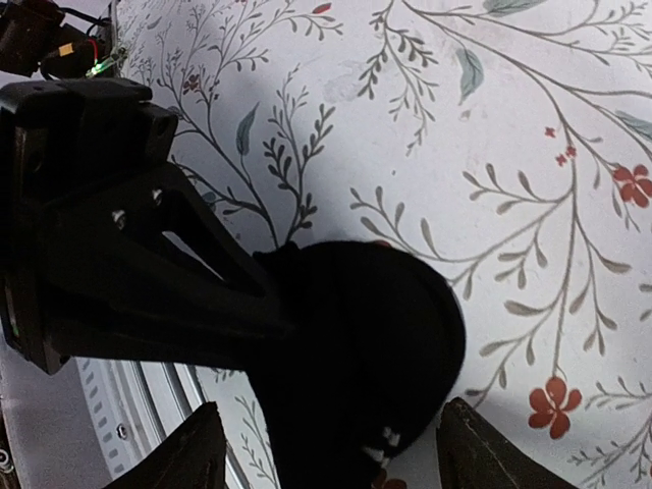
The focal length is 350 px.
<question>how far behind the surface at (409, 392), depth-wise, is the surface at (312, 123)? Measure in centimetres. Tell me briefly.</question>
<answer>4.4 centimetres more distance.</answer>
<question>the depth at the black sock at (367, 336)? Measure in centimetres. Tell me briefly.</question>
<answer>I'd estimate 10.4 centimetres.</answer>
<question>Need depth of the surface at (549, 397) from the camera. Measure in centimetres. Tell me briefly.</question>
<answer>Somewhere near 8.1 centimetres.</answer>
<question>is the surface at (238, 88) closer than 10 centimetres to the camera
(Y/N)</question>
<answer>N</answer>
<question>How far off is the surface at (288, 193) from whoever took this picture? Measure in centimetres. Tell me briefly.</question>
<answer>Roughly 14.0 centimetres from the viewpoint.</answer>
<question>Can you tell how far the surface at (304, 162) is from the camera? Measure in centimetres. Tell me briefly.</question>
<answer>The depth is 13.9 centimetres.</answer>
